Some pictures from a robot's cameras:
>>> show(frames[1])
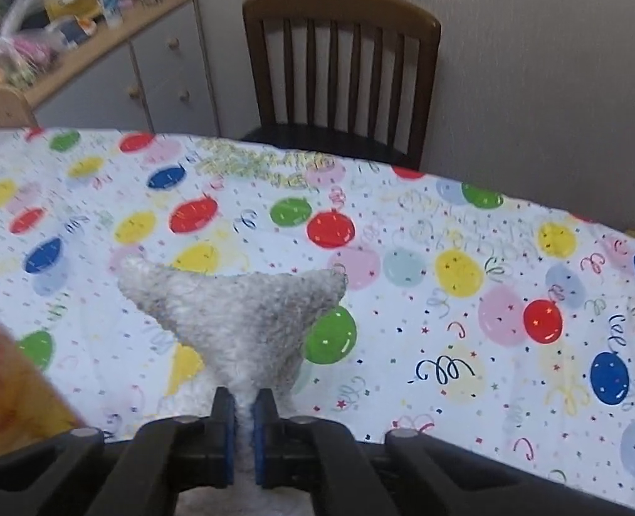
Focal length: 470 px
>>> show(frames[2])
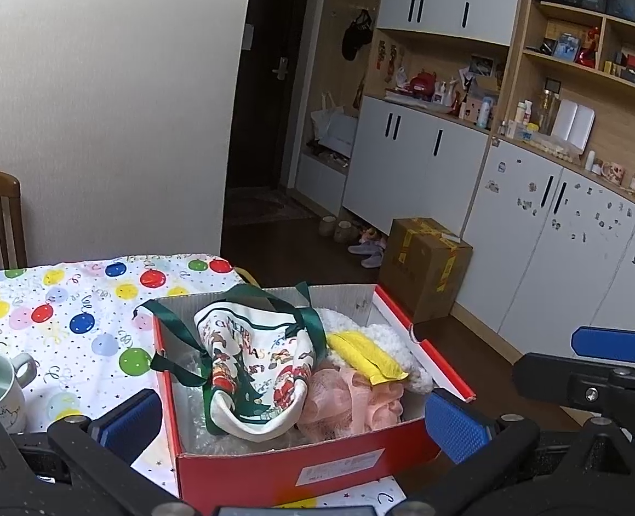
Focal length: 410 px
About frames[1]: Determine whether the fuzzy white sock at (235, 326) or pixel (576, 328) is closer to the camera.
fuzzy white sock at (235, 326)
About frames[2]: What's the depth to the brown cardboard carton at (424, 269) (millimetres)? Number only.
1811
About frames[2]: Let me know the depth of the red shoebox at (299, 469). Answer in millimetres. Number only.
289
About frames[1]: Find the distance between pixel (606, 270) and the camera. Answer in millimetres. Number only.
356
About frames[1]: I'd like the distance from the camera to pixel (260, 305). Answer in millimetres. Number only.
164
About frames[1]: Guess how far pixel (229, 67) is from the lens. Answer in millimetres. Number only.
1077
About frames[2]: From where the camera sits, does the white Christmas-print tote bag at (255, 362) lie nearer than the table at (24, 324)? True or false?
True
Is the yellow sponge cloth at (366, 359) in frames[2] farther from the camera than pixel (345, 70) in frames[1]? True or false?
False
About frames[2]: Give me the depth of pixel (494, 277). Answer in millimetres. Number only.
1808
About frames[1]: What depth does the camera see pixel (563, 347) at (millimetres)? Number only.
309
